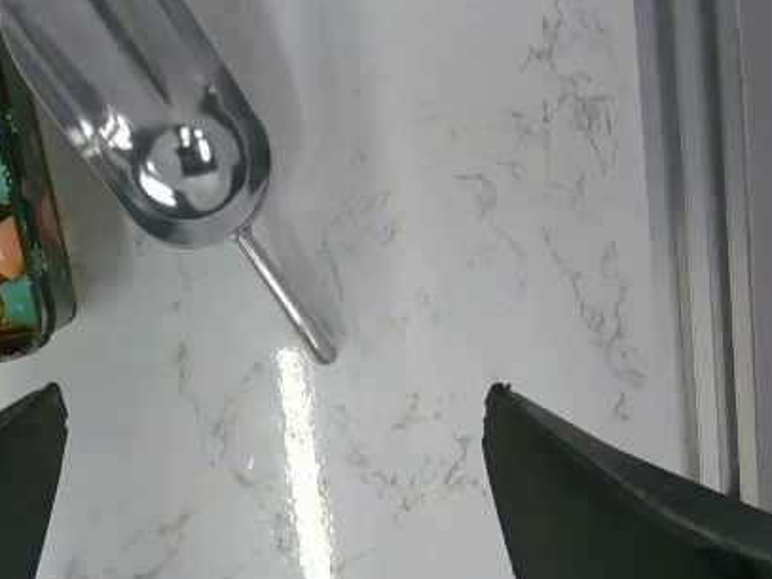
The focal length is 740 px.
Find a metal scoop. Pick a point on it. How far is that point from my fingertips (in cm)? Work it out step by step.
Where the fingertips would meet: at (271, 407), depth ≈ 14.9 cm
Metal scoop: at (109, 46), depth ≈ 23.2 cm
Forward = object depth − fingertip depth = 23.2 − 14.9 = 8.3 cm
Right of the fingertips ≈ -5.2 cm
Down from the fingertips ≈ -10.2 cm
Distance = √(forward² + right² + down²) = √(8.3² + (-5.2)² + (-10.2)²) = 14.1 cm
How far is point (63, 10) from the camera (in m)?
0.228
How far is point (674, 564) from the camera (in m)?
0.078
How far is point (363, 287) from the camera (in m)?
0.306
